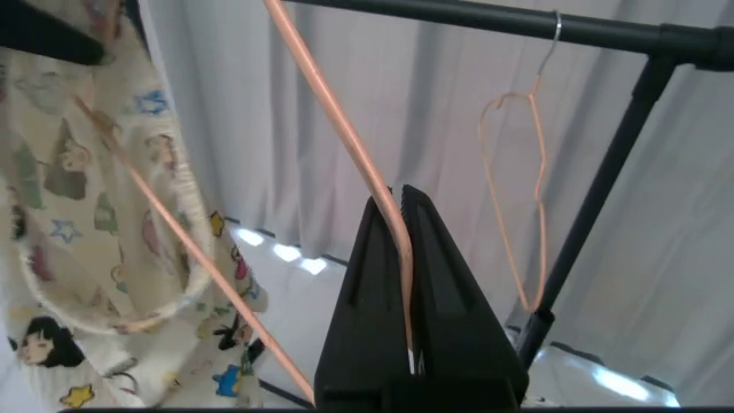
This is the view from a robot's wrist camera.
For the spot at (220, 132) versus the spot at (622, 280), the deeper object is the spot at (220, 132).
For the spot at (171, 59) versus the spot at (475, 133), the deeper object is the spot at (171, 59).
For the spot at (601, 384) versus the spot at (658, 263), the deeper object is the spot at (601, 384).
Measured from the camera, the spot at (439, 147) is 43.8 inches away.
